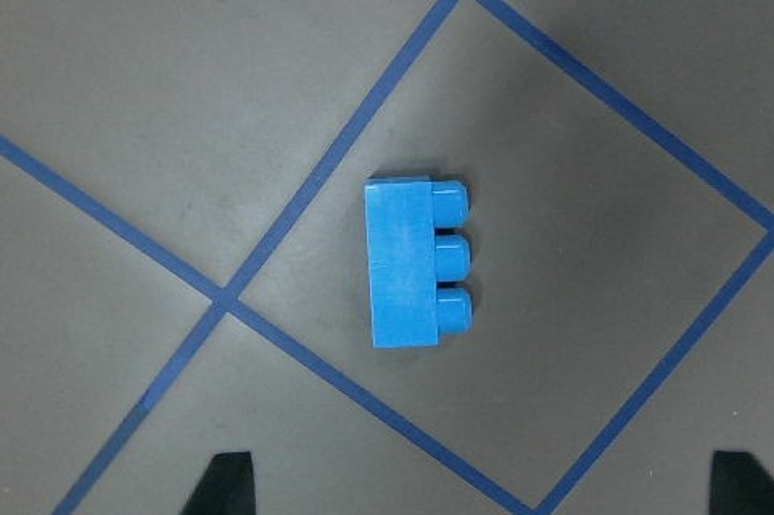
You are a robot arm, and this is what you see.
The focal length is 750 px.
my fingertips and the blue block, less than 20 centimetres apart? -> no
